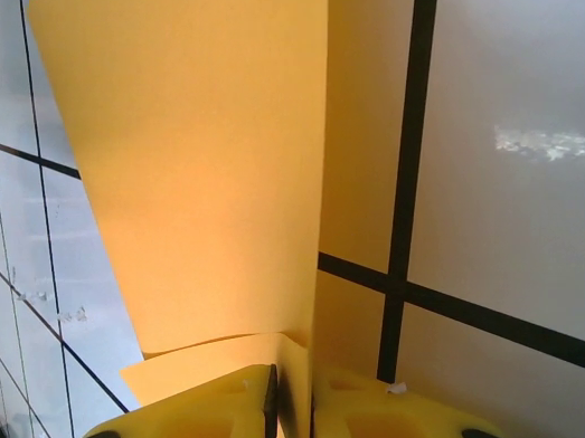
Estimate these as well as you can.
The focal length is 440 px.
the point at <507, 136> compared to the point at <220, 69>, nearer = the point at <507, 136>
the paper at pixel <201, 140> compared to the point at <517, 362>, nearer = the point at <517, 362>
the point at <167, 137> compared to the point at <330, 158>, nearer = the point at <330, 158>
the point at <320, 382> compared to the point at <213, 159>, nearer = the point at <320, 382>
